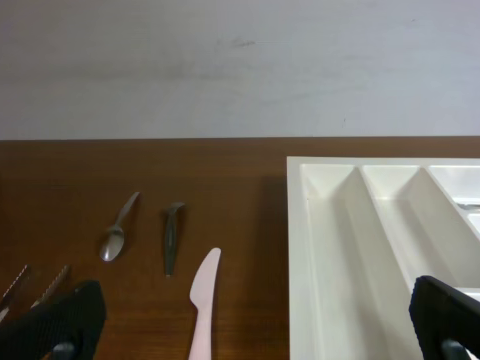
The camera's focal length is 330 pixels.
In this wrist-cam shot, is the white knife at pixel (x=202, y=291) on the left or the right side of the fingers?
Looks like left.
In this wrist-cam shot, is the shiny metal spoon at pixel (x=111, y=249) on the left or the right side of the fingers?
Looks like left.
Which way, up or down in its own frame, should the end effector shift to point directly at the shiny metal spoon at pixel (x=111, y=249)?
Move down.
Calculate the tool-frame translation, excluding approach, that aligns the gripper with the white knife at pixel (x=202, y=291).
Shift 0.054 meters to the left and 0.156 meters down.
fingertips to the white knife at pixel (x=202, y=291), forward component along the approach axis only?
0.157 meters along the approach axis.
